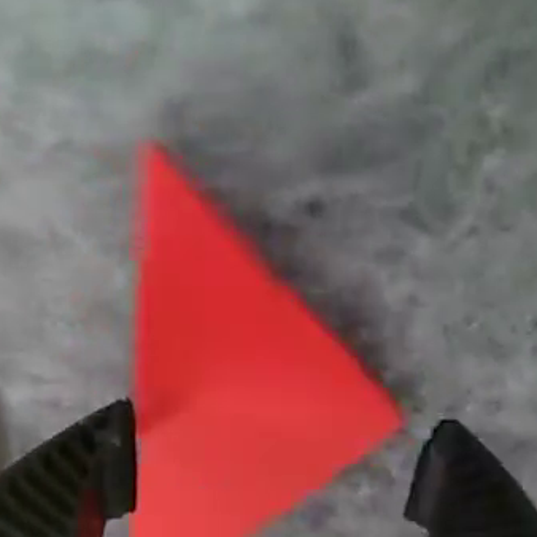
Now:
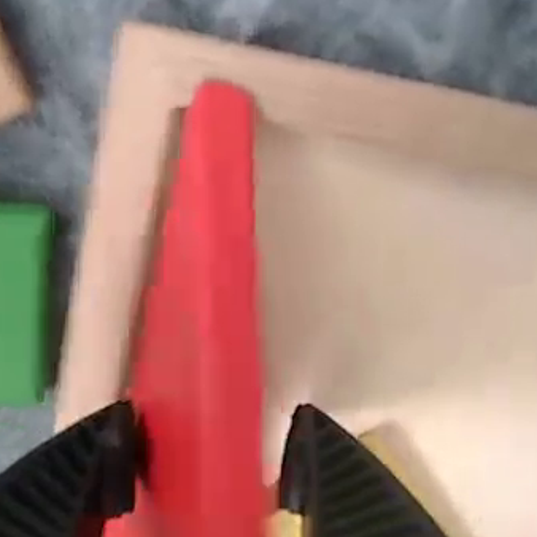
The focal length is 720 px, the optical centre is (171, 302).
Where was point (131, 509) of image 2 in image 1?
on the gripper
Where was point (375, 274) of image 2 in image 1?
out of view
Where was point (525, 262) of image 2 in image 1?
out of view
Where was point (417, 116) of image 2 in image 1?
out of view
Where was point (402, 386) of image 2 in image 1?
out of view
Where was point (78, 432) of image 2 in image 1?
on the gripper
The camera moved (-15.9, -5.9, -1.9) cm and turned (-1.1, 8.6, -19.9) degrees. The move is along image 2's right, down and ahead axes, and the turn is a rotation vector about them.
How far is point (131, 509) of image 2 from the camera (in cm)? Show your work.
Match in image 1: it moves with the camera, so can't triangulate
Depth by eye ≈ 11.5 cm
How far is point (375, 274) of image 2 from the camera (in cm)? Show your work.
Match in image 1: out of view, so can't triangulate
Depth by eye ≈ 12.5 cm
